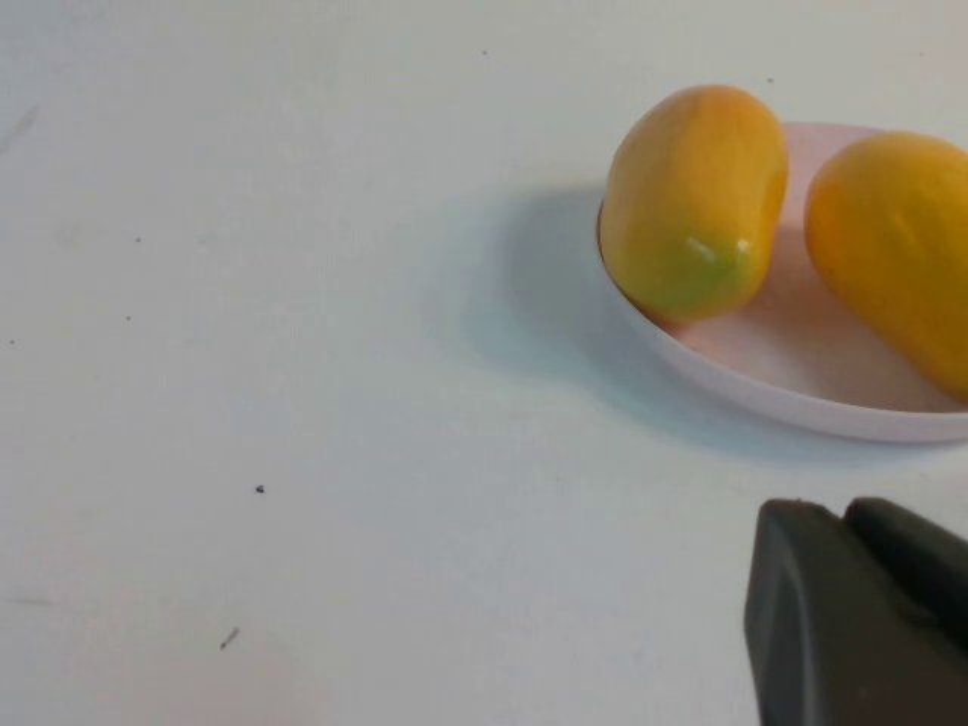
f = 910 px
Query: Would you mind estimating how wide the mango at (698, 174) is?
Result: 5.8 centimeters.
